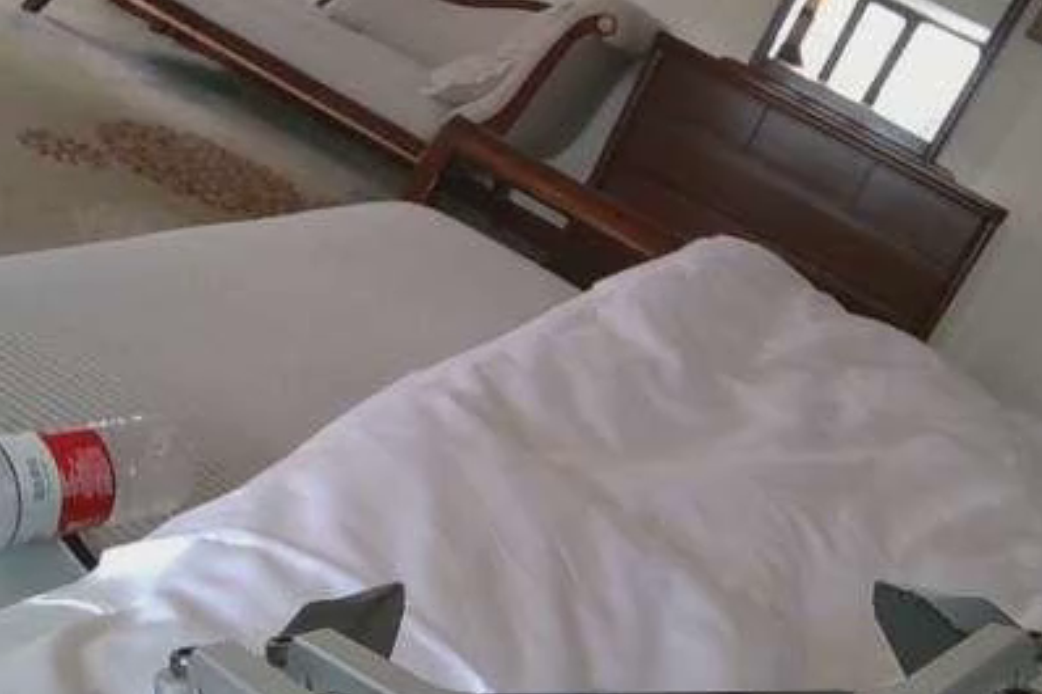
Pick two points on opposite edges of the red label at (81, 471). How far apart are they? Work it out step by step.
Real span ≈ 5.6 cm
Edge pixels: (74, 430), (90, 525)
Apparent span = √((90 - 74)² + (525 - 430)²) = 96 px
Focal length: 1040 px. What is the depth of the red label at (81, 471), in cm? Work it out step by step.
Distance = focal length × real span / apparent span = 1040 × 5.6 / 96 = 60.7 cm
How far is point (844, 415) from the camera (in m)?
1.04
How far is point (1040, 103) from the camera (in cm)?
333.9
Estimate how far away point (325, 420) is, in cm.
91.2
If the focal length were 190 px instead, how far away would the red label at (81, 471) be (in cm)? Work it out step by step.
Distance = focal length × real span / apparent span = 190 × 5.6 / 96 = 11.1 cm
